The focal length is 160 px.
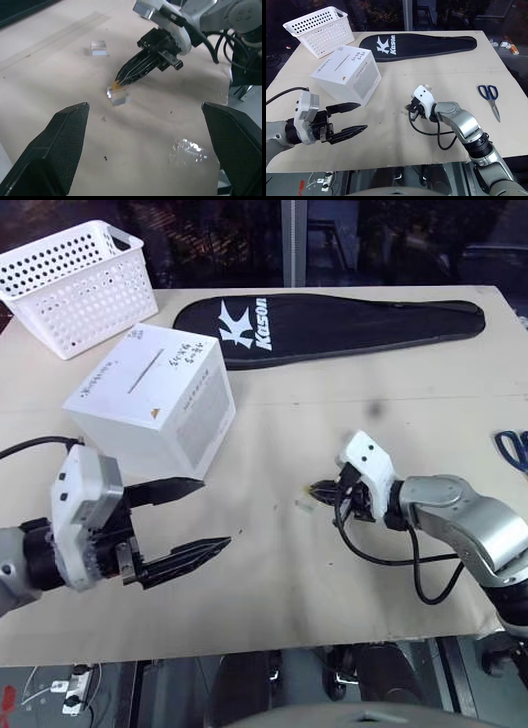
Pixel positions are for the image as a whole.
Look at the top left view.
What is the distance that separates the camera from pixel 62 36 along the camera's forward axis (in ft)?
1.201

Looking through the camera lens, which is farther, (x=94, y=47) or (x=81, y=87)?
(x=94, y=47)

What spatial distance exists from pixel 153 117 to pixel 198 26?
15.7cm

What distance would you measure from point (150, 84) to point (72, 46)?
0.615ft

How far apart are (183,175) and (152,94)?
0.132m

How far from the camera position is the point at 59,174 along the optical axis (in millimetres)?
62

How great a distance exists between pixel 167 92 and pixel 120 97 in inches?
3.30

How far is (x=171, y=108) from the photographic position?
26.8 cm

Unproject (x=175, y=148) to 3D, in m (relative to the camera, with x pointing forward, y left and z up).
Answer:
(0.224, -0.060, -0.069)

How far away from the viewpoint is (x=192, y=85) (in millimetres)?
312

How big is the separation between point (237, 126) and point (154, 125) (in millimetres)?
178

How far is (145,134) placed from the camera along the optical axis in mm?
230

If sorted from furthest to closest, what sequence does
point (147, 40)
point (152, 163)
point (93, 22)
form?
point (93, 22), point (147, 40), point (152, 163)

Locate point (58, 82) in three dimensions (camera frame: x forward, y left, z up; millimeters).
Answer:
(274, 122, 27)

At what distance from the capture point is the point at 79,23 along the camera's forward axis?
414 millimetres

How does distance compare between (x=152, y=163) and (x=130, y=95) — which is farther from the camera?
(x=130, y=95)

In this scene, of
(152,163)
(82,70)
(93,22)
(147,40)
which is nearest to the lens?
(152,163)

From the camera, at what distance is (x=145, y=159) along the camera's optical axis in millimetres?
207

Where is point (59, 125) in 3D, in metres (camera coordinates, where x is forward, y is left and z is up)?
(0.067, 0.030, -0.011)

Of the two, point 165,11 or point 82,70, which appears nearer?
point 165,11

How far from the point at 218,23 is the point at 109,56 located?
0.659 feet

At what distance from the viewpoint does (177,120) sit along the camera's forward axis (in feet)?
0.835

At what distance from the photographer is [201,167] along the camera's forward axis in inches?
8.34
